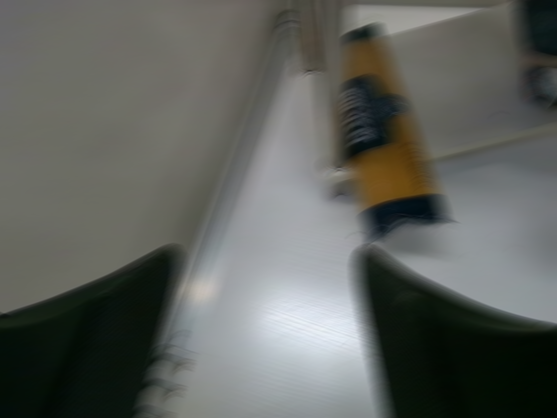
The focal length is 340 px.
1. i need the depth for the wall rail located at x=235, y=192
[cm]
50.1cm
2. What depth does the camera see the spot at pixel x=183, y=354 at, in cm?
40.8cm
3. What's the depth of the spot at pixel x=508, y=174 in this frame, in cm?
42.7cm
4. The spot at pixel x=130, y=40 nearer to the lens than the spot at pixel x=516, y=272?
yes
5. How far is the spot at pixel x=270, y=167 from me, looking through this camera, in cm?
49.2cm
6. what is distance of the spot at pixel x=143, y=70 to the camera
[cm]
34.9cm
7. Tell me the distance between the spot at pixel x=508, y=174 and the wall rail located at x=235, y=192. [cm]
36.1cm
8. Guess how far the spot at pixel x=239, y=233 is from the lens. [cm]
45.5cm
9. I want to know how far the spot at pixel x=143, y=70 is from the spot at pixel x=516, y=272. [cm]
45.8cm
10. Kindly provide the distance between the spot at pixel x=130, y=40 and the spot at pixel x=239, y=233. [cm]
25.0cm
